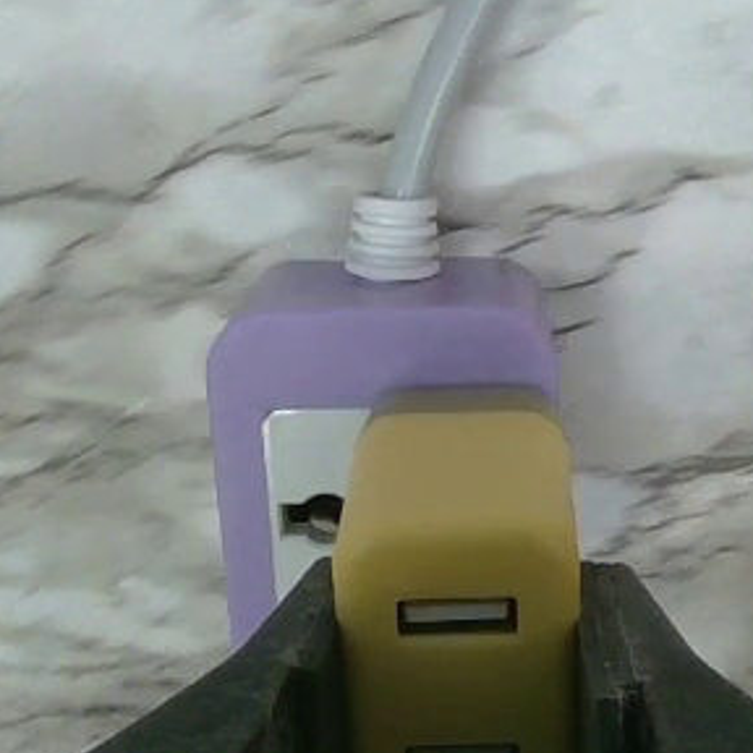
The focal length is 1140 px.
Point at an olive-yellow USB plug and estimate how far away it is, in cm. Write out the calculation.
Location: (458, 620)
Opposite edges: (338, 613), (579, 613)
Apparent span = 579 − 338 = 241 px
True span ≈ 2.6 cm
Distance = focal length × true span ÷ apparent span = 1140 × 2.6 ÷ 241 = 12.3 cm
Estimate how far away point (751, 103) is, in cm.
17.5
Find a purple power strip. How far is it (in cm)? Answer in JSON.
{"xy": [385, 335], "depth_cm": 15.3}
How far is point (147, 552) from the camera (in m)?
0.197
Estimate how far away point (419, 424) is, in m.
0.140
